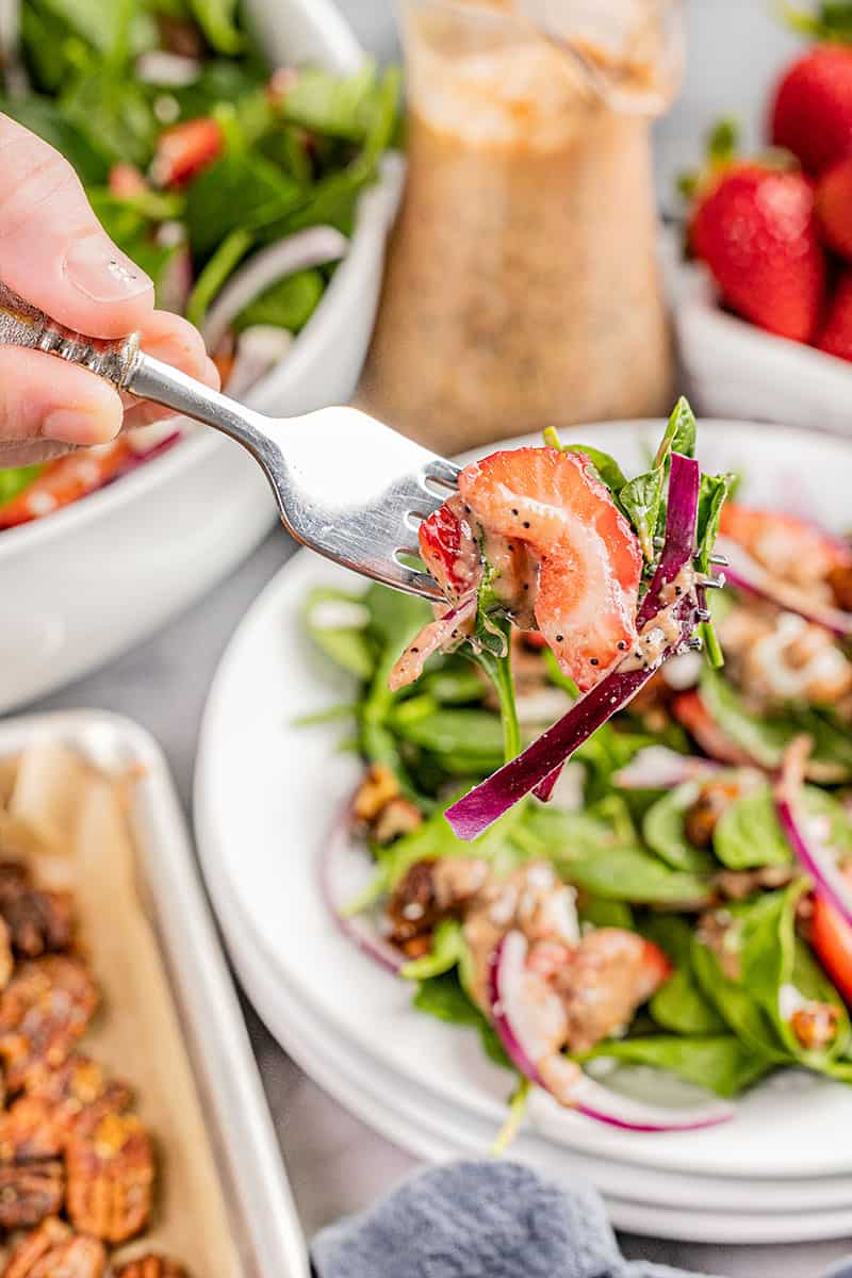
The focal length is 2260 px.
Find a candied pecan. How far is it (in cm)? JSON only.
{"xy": [110, 1178], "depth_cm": 39.9}
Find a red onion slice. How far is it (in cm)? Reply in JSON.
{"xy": [538, 1035], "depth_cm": 41.1}
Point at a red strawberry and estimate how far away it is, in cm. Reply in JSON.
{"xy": [563, 551], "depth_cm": 33.0}
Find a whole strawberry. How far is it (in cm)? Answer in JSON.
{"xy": [763, 247], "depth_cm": 51.0}
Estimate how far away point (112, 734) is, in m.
0.442
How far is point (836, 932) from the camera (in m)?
0.424
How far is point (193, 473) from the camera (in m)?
0.454
